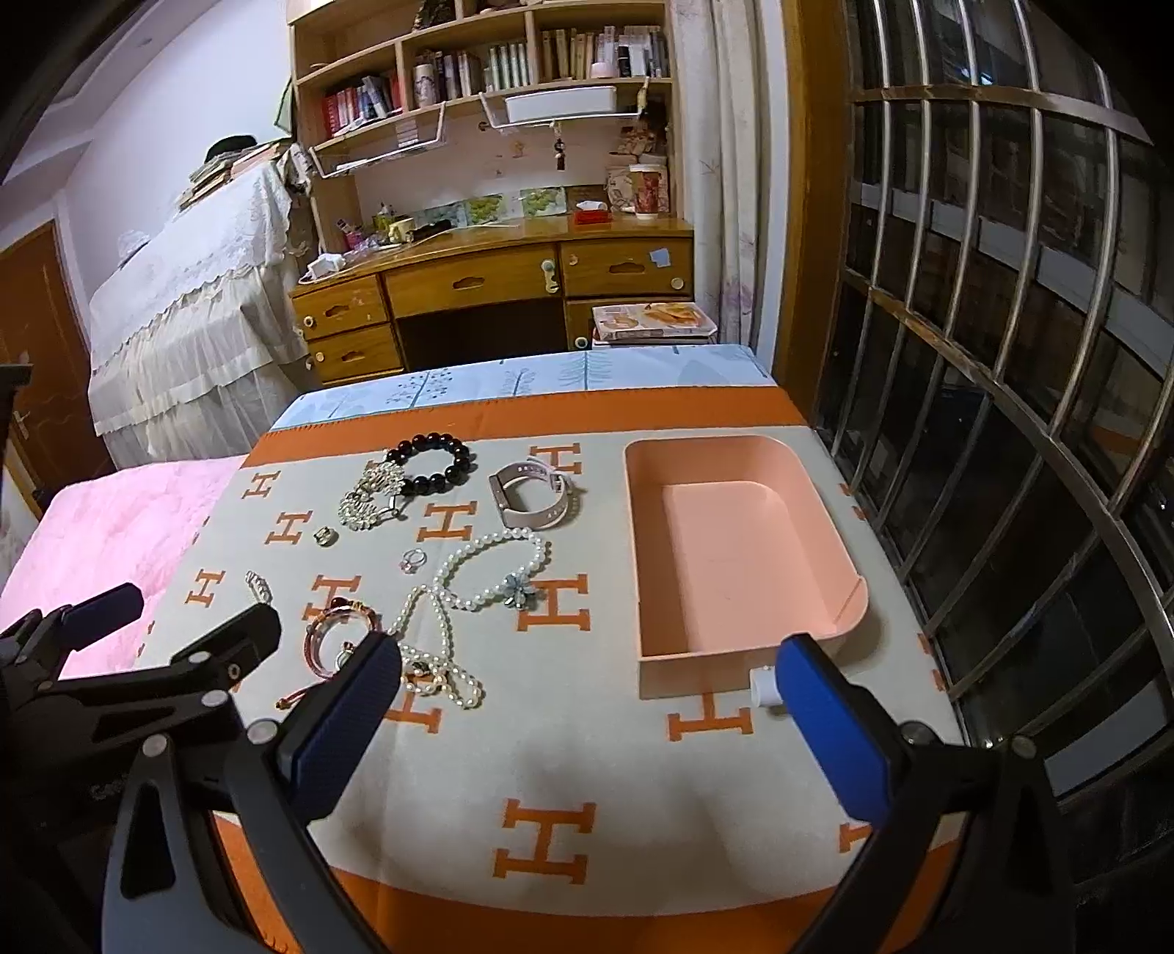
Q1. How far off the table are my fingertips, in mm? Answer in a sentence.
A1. To bring its tips level with the table, the hand must descend 125 mm.

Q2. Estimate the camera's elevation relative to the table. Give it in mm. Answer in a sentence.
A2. The lens's height over the table is 240 mm.

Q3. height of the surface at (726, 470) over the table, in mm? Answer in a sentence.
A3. Measured up from the table, the surface at (726, 470) is at 18 mm.

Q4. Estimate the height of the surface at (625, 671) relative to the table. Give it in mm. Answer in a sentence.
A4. The surface at (625, 671) is 0 mm above the table.

